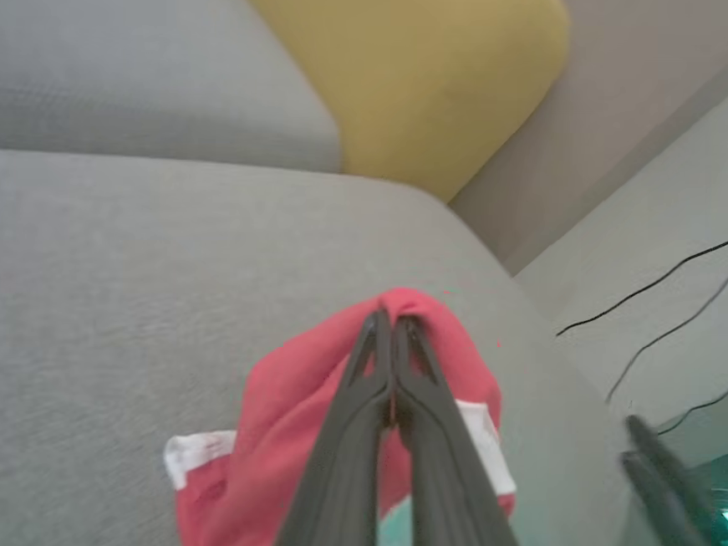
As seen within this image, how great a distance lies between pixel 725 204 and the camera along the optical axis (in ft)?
2.316

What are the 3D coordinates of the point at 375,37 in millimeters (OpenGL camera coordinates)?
(19, 364, -644)

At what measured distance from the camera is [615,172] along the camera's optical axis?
0.751 m

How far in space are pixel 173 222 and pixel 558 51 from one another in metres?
0.730

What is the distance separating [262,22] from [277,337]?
2.090 feet

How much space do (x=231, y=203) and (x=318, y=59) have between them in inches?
20.01

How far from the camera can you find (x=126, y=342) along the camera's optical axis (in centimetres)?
19.9

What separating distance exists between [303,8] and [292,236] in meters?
0.587

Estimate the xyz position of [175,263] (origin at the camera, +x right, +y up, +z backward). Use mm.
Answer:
(-110, 5, -246)

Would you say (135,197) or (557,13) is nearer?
(135,197)

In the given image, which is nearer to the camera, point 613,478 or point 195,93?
point 613,478

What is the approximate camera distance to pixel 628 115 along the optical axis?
69.5 centimetres

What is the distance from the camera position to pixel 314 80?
722 mm

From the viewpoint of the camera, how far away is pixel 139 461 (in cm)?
16.9

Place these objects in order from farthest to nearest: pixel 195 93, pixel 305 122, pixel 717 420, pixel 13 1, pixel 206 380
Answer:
pixel 717 420 > pixel 305 122 > pixel 195 93 > pixel 13 1 > pixel 206 380

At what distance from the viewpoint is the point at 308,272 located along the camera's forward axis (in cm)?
30.7

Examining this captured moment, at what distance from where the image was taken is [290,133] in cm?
57.8

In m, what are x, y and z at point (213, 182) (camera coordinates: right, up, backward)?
(-0.114, 0.069, -0.323)

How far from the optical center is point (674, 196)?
751mm

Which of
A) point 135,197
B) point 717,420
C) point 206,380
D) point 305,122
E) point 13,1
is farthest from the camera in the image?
point 717,420

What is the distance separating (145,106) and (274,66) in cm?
24.1

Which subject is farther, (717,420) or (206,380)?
(717,420)

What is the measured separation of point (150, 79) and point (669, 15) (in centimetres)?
77.8
